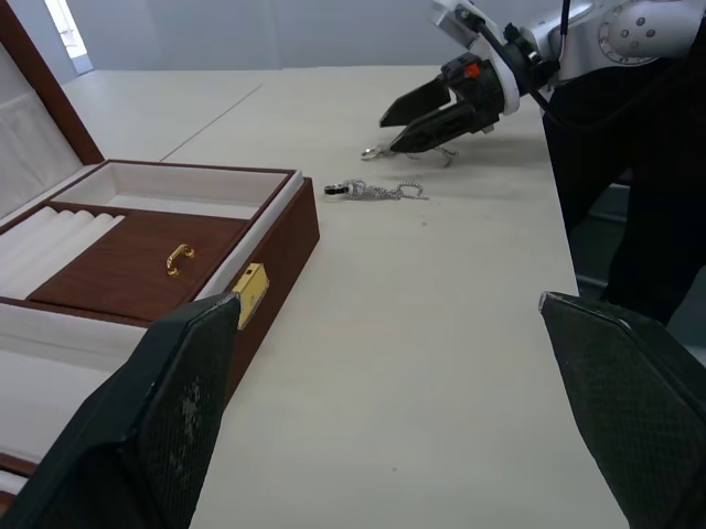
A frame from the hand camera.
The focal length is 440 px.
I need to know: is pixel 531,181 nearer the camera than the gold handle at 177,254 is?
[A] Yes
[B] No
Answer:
[B]
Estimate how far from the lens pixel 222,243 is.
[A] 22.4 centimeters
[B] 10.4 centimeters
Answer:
[A]
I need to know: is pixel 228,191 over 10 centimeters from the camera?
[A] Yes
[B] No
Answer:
[A]
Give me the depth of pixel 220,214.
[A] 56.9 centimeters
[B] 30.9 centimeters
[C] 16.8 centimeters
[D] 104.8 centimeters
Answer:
[B]
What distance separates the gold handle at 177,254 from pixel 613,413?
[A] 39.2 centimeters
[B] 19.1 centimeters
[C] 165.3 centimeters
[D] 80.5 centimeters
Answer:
[B]
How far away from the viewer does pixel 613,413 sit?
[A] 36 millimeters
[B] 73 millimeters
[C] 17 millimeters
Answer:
[B]
